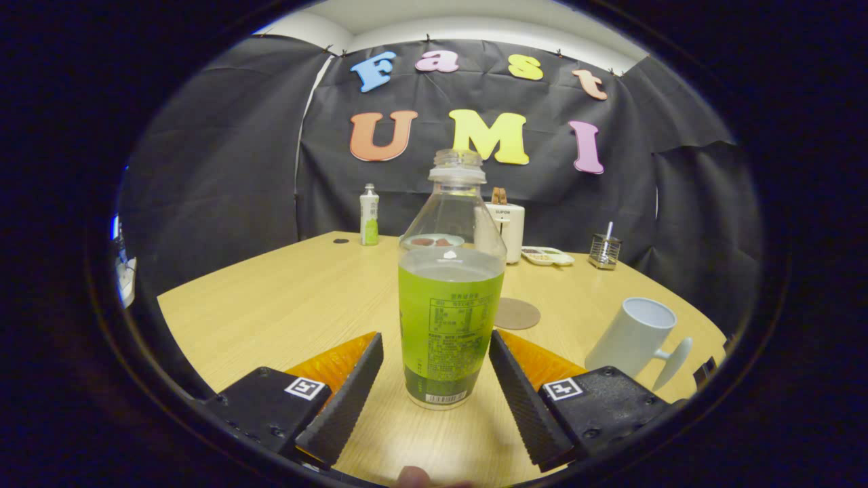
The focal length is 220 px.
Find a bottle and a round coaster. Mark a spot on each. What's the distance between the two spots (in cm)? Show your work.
Bottle: pixel (450, 245), depth: about 10.6 cm
Round coaster: pixel (517, 317), depth: about 28.6 cm
Offset across the image: about 15.7 cm
Depth offset = 28.6 - 10.6 = 18.0 cm
Total distance = sqrt(offset across the image^2 + depth offset^2) = sqrt(15.7^2 + 18.0^2) = 23.9 cm
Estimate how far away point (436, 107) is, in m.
0.75
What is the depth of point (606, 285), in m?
0.41
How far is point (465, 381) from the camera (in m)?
0.12
